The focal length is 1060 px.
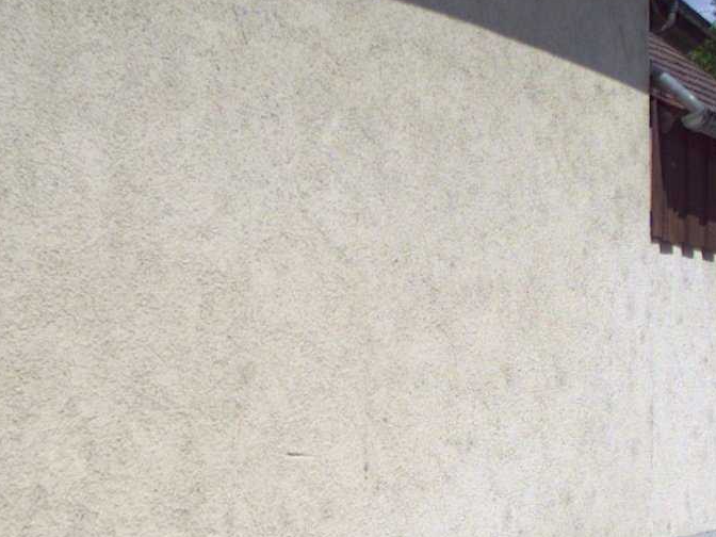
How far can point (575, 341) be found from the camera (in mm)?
6006

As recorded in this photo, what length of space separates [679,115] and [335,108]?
9.60 ft

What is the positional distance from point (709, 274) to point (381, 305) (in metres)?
3.25

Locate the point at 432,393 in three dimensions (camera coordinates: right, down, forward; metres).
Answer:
(0.35, 0.58, 5.11)

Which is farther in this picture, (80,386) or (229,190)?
(229,190)

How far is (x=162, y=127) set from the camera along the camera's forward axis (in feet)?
13.4

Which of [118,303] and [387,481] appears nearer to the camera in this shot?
[118,303]

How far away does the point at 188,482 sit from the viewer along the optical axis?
4018 millimetres

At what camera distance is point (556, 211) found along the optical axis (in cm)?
592

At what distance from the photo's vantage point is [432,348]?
514 cm

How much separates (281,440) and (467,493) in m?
1.24

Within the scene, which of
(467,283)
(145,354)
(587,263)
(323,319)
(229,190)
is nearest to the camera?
(145,354)

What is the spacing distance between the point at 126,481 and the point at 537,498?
2622mm

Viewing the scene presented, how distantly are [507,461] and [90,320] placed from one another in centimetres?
255

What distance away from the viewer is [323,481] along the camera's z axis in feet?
14.8

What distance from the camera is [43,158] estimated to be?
370cm

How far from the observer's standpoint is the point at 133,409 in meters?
3.88

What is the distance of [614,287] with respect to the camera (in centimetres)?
632

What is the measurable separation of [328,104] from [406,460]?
1605 mm

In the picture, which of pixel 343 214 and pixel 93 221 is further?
pixel 343 214

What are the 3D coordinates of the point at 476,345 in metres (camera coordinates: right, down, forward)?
(0.59, 0.38, 5.39)

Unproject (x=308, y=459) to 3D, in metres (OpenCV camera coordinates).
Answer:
(-0.22, 0.79, 4.48)

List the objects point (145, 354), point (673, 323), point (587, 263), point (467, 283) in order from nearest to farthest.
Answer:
1. point (145, 354)
2. point (467, 283)
3. point (587, 263)
4. point (673, 323)
